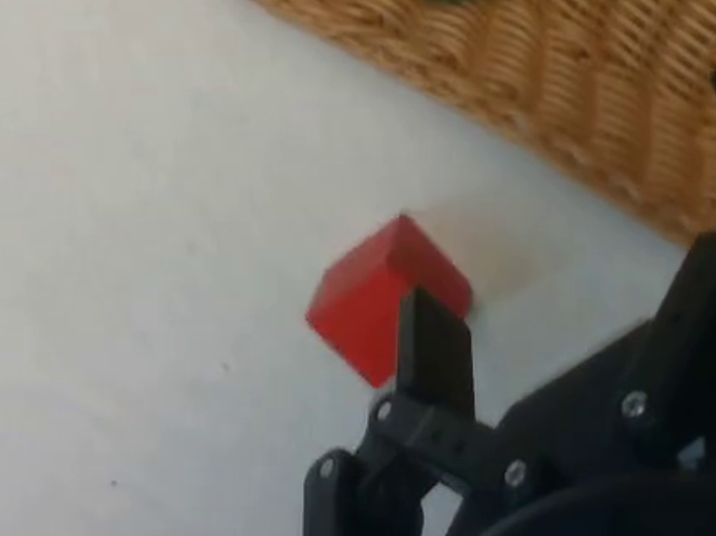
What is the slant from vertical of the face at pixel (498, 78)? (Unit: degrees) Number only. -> 23
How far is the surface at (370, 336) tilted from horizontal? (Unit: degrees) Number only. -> 1
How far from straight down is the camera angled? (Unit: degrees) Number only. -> 31
